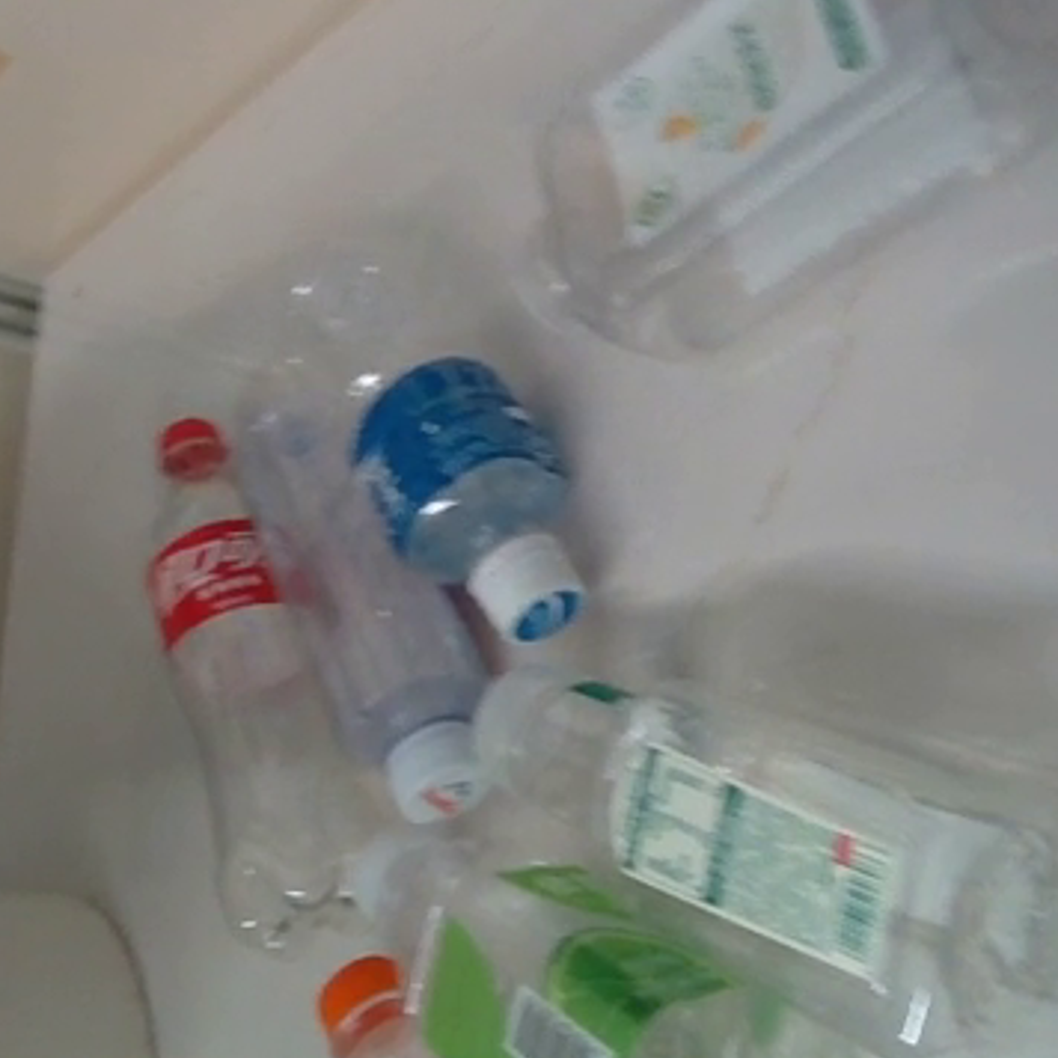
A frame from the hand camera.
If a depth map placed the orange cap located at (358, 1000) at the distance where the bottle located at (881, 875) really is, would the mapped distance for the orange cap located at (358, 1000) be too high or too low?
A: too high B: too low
B
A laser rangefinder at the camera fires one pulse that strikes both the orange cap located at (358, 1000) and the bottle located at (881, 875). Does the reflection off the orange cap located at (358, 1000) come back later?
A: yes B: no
A
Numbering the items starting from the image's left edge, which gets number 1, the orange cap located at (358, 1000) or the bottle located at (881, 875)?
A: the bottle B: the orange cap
B
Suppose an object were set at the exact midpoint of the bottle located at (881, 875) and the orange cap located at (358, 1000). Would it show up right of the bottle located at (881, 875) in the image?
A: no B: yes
A
